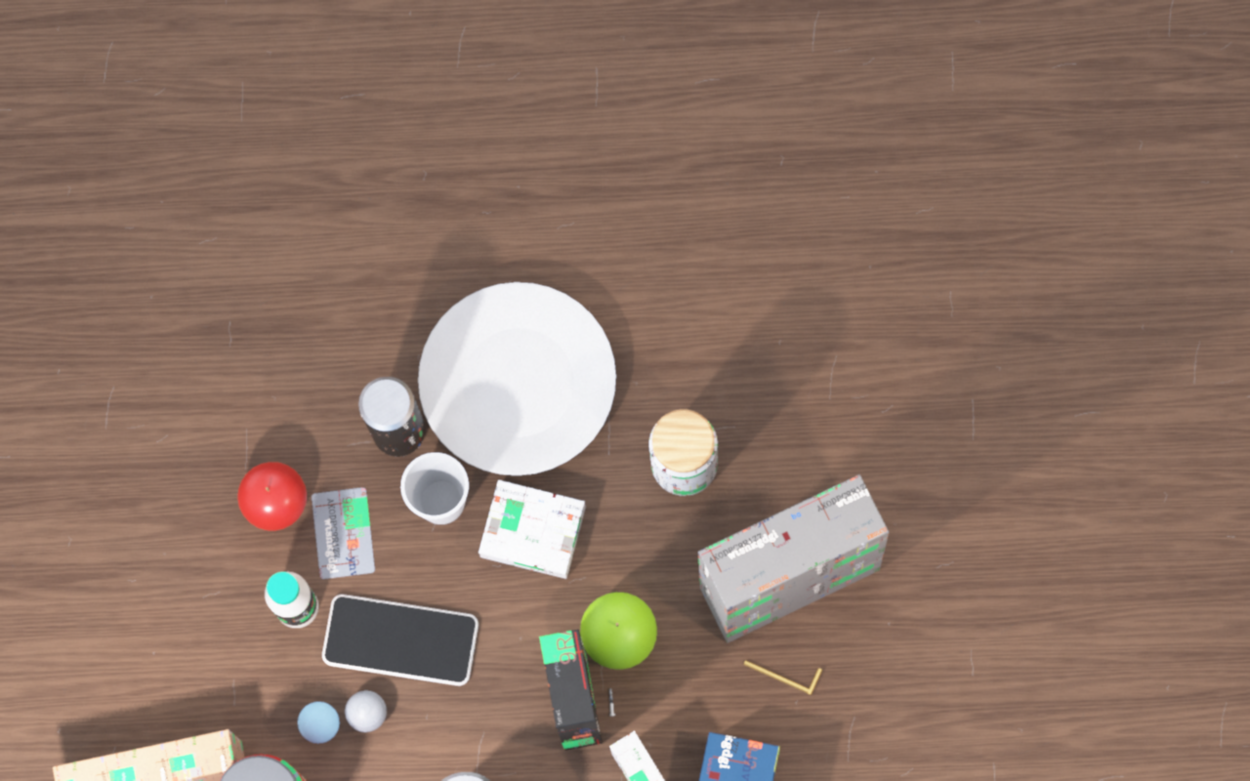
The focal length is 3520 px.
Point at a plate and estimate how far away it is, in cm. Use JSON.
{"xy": [517, 379], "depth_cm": 350.2}
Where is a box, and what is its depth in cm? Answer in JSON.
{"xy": [792, 558], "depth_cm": 324.3}
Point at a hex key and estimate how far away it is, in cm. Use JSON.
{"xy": [785, 679], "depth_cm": 342.9}
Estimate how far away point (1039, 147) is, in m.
3.542
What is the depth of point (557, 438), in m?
3.481
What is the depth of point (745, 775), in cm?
335.6
